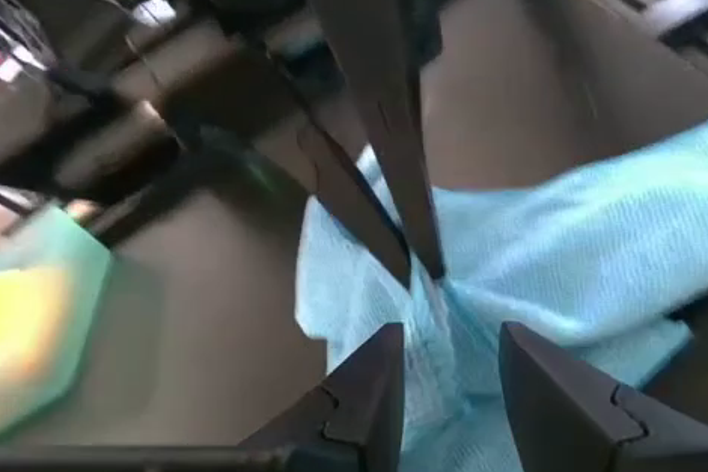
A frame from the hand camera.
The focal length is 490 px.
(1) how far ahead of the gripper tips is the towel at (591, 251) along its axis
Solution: 86 mm ahead.
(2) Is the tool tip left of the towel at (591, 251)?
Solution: Yep
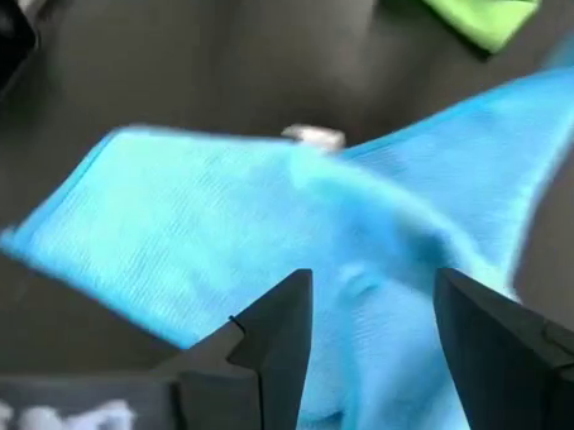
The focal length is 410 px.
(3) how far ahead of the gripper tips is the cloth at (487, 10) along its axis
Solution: 230 mm ahead.
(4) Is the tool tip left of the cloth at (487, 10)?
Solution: Yep
